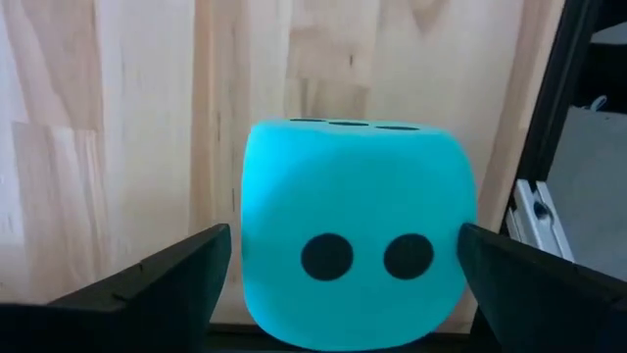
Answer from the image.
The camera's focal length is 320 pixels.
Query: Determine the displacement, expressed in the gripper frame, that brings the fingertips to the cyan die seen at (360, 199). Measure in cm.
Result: right: 0.3 / up: 1.6 / back: 0.7
